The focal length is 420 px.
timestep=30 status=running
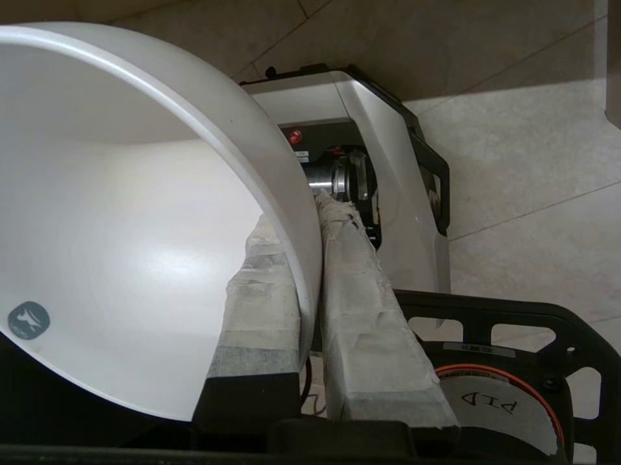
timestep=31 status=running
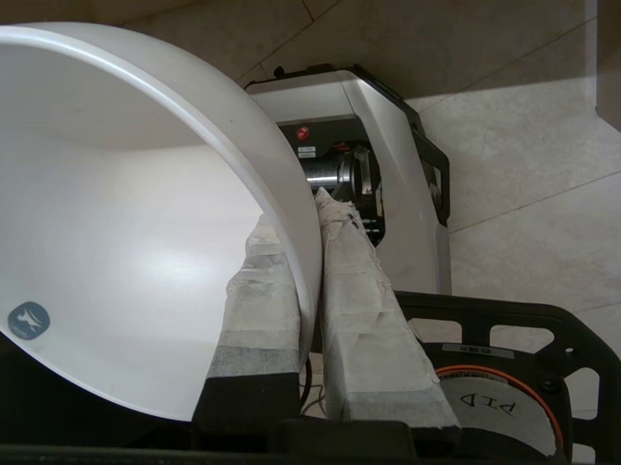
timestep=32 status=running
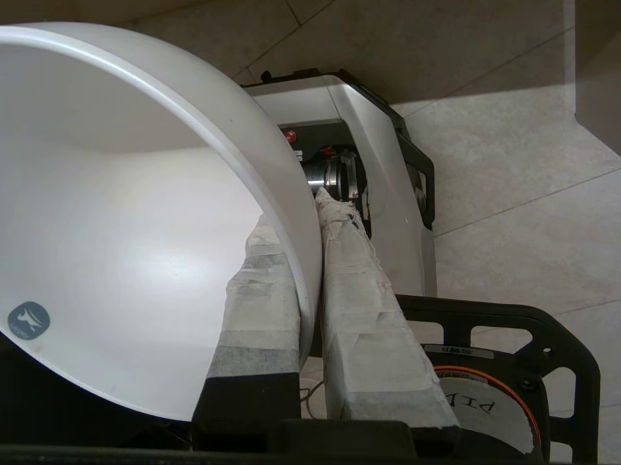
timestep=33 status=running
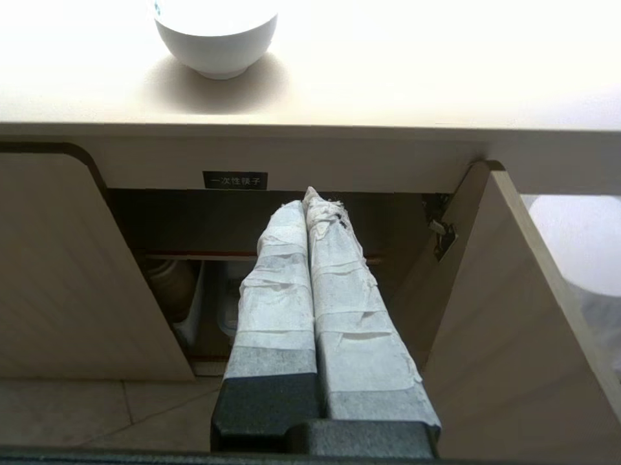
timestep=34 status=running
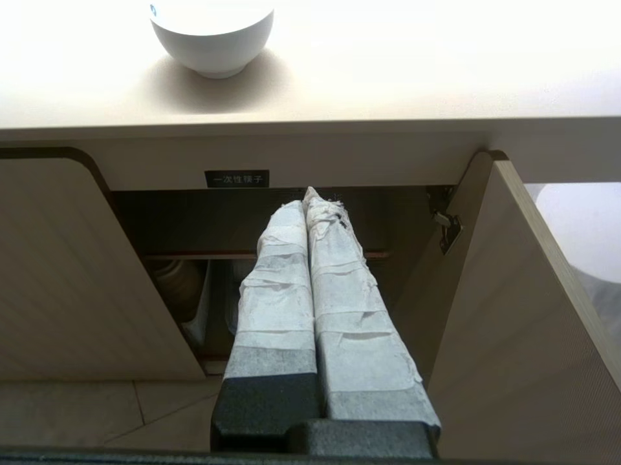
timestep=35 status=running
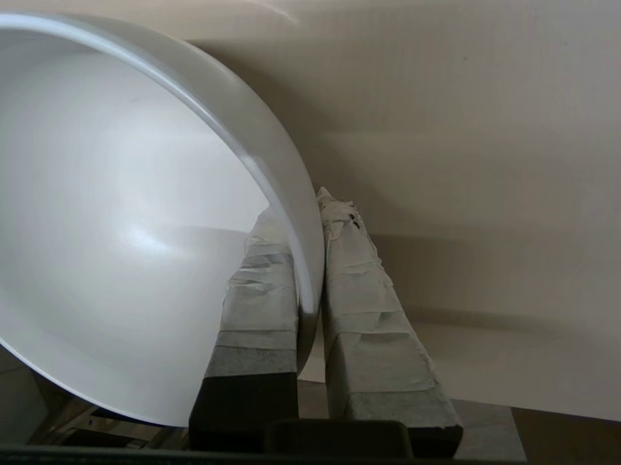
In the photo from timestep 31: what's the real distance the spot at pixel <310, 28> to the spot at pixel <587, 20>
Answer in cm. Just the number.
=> 59.1
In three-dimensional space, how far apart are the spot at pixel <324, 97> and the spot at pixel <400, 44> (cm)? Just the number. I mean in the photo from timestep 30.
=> 27.5
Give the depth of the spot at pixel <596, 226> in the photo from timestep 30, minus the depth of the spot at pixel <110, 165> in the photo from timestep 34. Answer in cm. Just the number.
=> 68.1
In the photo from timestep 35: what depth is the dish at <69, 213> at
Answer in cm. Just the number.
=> 17.3
